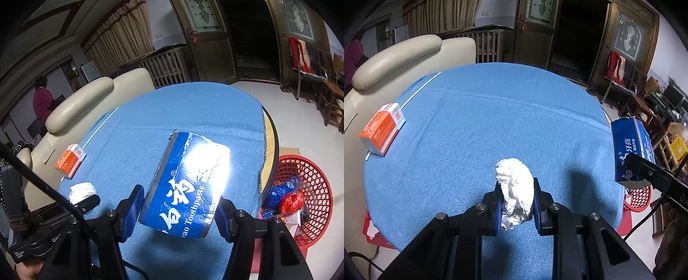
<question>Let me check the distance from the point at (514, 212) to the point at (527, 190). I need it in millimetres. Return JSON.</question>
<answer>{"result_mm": 20}</answer>
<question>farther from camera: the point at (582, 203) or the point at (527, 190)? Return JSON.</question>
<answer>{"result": "point at (582, 203)"}</answer>
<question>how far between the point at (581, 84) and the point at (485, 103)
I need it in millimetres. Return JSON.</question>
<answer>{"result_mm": 2648}</answer>
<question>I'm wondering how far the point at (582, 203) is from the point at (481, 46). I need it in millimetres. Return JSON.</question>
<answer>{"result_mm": 2317}</answer>
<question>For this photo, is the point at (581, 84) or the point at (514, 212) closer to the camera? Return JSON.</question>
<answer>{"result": "point at (514, 212)"}</answer>
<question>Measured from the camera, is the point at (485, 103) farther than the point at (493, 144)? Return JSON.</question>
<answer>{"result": true}</answer>
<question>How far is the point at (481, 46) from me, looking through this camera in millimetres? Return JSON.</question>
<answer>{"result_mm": 1615}</answer>
